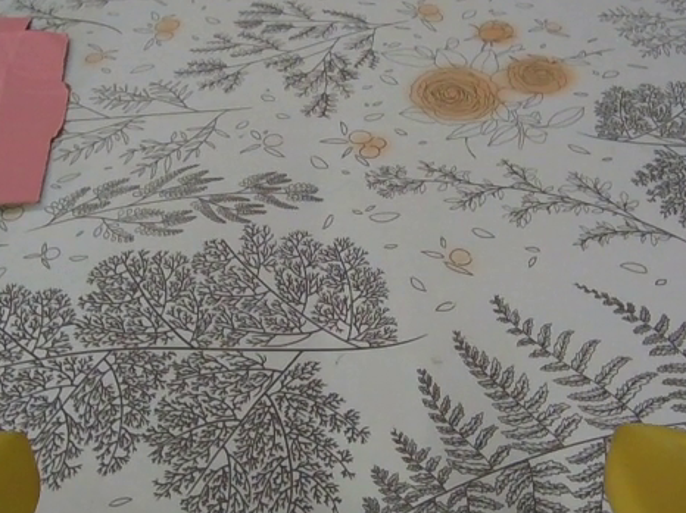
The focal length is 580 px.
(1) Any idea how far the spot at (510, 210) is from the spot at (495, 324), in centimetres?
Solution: That's roughly 5.1cm.
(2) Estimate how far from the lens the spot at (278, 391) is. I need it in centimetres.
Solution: I'd say 17.5cm.
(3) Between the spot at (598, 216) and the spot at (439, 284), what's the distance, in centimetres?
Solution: 6.9cm
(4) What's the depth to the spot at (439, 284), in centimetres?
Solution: Its depth is about 19.8cm.
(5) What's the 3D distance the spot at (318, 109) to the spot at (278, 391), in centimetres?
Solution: Best guess: 13.4cm.
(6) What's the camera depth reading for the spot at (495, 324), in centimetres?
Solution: I'd say 18.9cm.
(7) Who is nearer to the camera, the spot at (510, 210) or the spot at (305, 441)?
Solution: That would be the spot at (305, 441).
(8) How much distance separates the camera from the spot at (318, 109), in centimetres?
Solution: 25.5cm.
